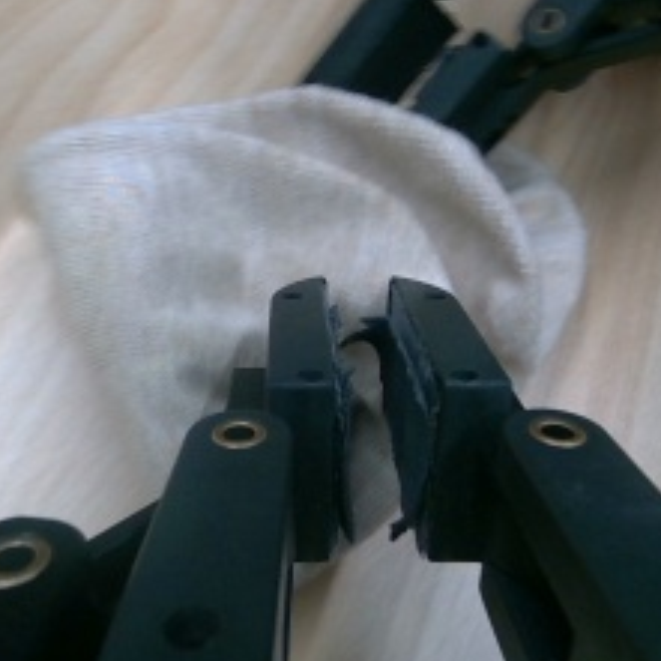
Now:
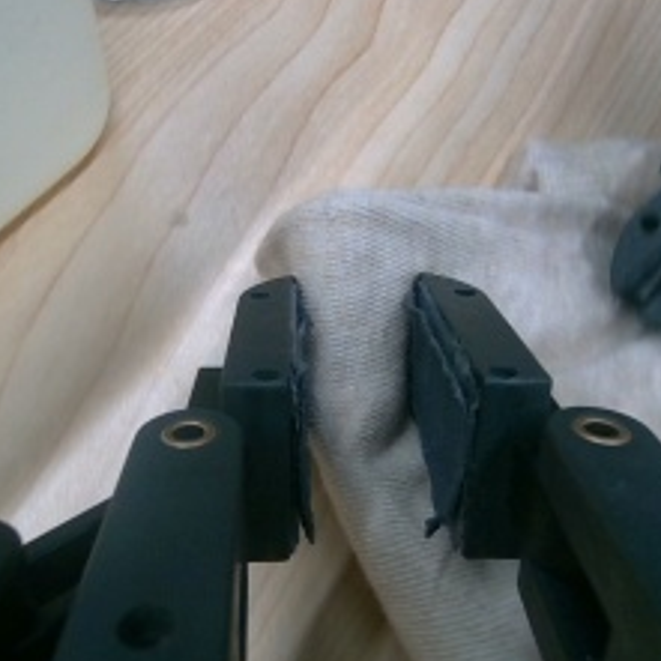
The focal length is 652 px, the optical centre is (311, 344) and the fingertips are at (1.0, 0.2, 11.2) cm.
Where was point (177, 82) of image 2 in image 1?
out of view
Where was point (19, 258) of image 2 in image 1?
out of view
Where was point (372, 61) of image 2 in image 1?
[165, 35]
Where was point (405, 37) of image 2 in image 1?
[196, 14]
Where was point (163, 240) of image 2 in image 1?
out of view
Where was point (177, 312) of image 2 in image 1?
out of view
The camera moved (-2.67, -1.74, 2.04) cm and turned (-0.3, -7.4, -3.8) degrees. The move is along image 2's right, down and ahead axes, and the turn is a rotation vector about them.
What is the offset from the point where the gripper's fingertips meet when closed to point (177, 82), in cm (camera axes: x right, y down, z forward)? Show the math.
Same point in image 1: out of view, so can't triangulate
Depth by eye ~ 15.5 cm
Right of the camera = (x - centre x) * depth / focal length = (177 - 311) * 15.5 / 652 = -3.2 cm
Down from the camera = (y - centre y) * depth / focal length = (82 - 344) * 15.5 / 652 = -6.2 cm
From the fingertips = (right, down, depth) - fingertips = (-3.2, -6.2, 15.5) - (1.0, 0.2, 11.2) = (-4.2, -6.4, 4.3) cm
Is that point where the fingertips would close? no
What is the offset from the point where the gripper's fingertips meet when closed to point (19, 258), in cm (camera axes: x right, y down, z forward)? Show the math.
Same point in image 1: out of view, so can't triangulate
Depth by eye ~ 12.9 cm
Right of the camera = (x - centre x) * depth / focal length = (19 - 311) * 12.9 / 652 = -5.8 cm
Down from the camera = (y - centre y) * depth / focal length = (258 - 344) * 12.9 / 652 = -1.7 cm
From the fingertips = (right, down, depth) - fingertips = (-5.8, -1.7, 12.9) - (1.0, 0.2, 11.2) = (-6.8, -1.9, 1.7) cm
Is that point where the fingertips would close? no
